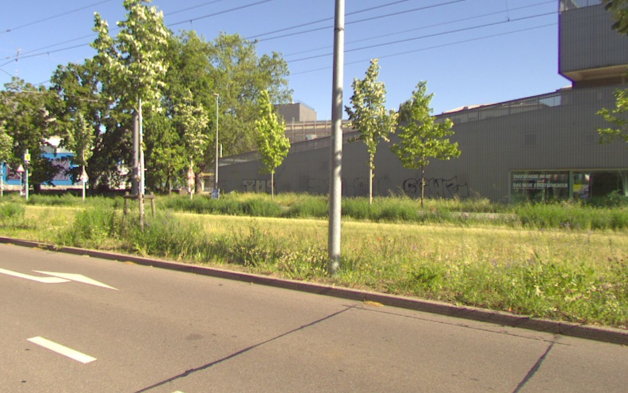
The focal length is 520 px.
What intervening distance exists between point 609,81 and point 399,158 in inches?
558

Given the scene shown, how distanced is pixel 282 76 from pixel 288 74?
3.81ft

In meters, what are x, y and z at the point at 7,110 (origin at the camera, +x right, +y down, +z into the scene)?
(-36.33, -9.89, 56.94)

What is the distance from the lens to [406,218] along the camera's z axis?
17467mm

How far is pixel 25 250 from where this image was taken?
10.4m

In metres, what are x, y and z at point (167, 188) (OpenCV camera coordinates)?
(-15.12, -0.71, 51.83)

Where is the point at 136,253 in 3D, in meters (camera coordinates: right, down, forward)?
(-3.28, 1.03, 9.24)

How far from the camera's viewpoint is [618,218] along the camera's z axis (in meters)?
14.9

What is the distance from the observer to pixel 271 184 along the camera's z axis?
1596 inches

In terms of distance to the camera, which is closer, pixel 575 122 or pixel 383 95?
pixel 383 95

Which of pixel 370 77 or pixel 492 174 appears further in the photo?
pixel 492 174

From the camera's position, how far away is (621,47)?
32.8 metres

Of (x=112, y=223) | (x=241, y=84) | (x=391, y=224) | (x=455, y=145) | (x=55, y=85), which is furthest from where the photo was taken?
(x=241, y=84)

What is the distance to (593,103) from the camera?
3363cm

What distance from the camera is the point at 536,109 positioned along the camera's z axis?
35.4 metres

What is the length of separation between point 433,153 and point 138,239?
26504mm

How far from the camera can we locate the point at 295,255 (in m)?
9.35

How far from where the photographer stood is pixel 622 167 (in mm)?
32809

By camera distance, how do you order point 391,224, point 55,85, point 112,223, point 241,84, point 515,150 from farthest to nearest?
1. point 241,84
2. point 55,85
3. point 515,150
4. point 391,224
5. point 112,223

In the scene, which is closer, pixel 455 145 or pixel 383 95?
pixel 383 95

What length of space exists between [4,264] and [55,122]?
62.9 meters

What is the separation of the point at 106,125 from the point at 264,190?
87.0 ft

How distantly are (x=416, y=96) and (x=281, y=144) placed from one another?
11052 mm
